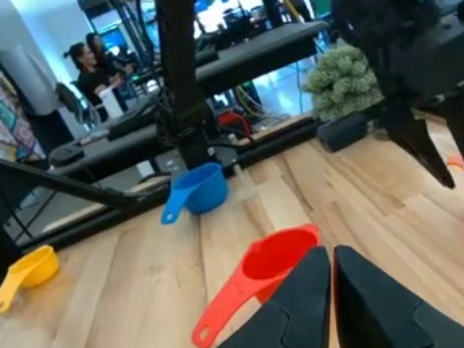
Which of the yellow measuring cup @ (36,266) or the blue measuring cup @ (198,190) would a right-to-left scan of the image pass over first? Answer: the blue measuring cup
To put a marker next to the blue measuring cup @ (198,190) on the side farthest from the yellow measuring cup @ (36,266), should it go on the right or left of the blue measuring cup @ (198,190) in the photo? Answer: right
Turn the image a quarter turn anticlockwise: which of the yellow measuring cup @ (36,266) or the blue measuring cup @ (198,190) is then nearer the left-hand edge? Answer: the blue measuring cup
